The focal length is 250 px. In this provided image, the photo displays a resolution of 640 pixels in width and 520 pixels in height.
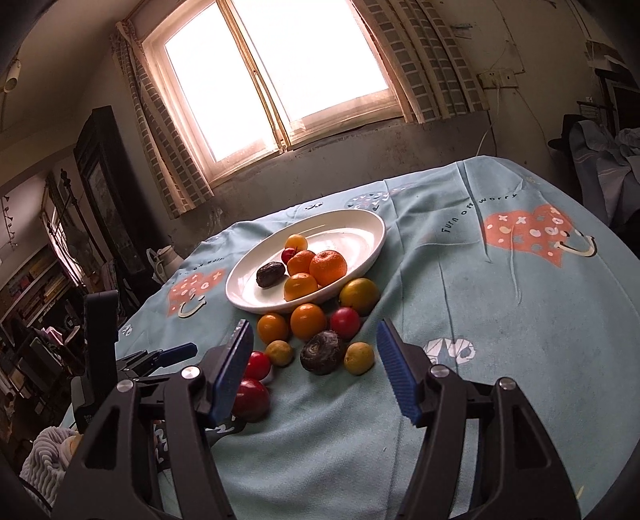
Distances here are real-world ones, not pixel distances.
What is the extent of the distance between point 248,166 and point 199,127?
478 millimetres

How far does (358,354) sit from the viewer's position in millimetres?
192

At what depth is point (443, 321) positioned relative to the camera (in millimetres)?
188

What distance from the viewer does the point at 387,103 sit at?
0.84 metres

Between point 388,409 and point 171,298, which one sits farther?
point 171,298

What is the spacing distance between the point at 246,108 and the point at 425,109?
34.12 inches

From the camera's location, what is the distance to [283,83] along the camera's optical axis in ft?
3.01

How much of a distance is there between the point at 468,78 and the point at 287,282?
3.020 ft

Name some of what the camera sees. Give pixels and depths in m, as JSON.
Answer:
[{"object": "dark chestnut", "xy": [322, 352], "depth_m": 0.204}, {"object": "red plum", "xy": [250, 400], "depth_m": 0.179}, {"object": "white oval plate", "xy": [360, 228], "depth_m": 0.395}]

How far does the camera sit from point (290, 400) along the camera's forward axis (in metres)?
0.19

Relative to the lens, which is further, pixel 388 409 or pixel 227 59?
pixel 227 59

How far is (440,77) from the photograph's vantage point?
1.936ft

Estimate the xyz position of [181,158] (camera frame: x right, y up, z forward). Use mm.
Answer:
(-705, 537, 1059)

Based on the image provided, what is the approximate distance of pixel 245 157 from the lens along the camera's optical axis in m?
1.09

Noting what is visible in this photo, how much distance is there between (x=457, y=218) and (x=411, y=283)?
0.14 meters

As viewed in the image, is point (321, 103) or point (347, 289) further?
point (321, 103)

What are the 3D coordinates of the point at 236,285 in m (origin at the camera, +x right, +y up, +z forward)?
(-0.129, -0.039, 0.377)

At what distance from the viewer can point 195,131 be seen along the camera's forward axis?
1.17 m
